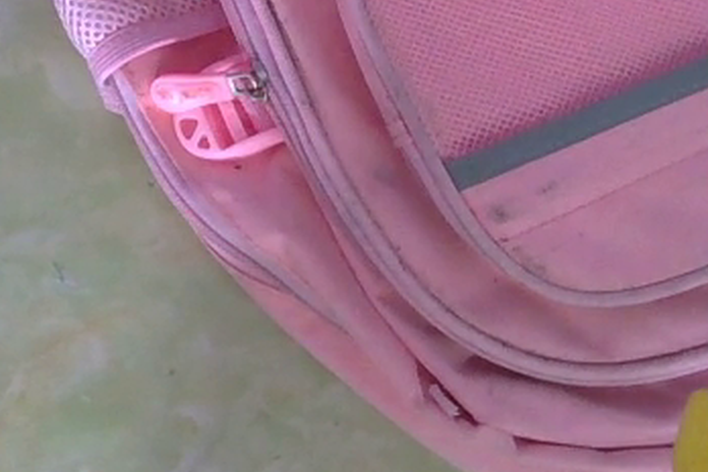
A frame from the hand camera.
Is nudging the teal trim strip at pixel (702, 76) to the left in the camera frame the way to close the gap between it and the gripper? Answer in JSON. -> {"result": "yes"}
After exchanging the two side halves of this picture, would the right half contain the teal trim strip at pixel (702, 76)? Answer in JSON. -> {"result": "no"}
